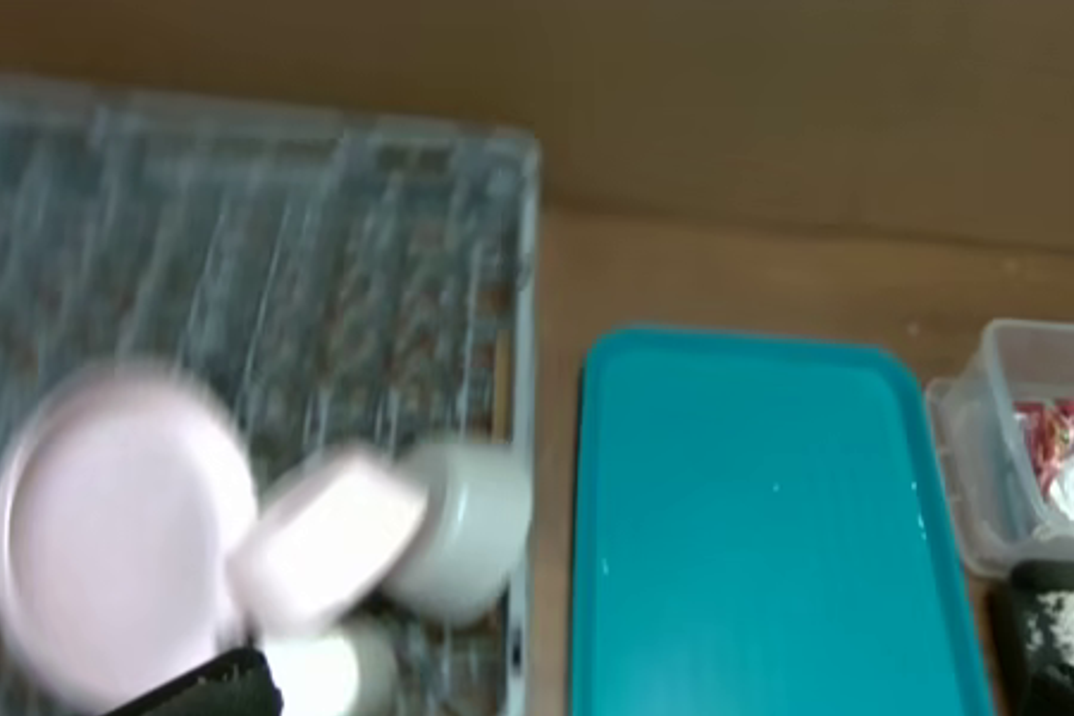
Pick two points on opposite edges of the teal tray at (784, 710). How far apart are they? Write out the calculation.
Actual size ≈ 30.3 cm
Edge pixels: (573, 587), (963, 587)
Apparent size = 963 - 573 = 390 px
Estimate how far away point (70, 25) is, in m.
0.594
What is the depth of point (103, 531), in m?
0.438
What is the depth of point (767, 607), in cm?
58.2
